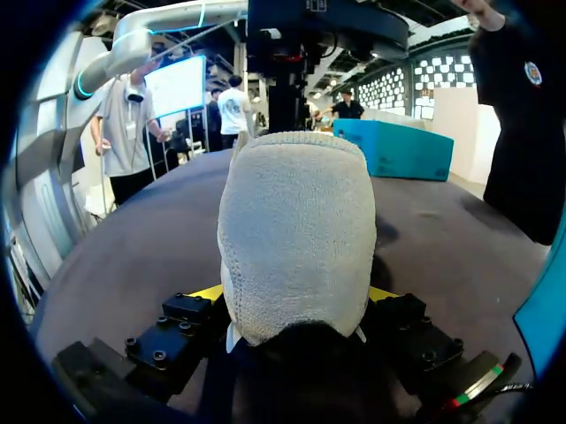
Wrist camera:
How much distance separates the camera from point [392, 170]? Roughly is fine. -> 41 cm
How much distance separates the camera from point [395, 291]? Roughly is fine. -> 13 cm
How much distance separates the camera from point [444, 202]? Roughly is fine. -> 30 cm
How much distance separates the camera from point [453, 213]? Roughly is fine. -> 26 cm
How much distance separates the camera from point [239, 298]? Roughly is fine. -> 7 cm
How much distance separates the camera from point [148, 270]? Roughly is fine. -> 15 cm
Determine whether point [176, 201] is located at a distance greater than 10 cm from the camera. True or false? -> True
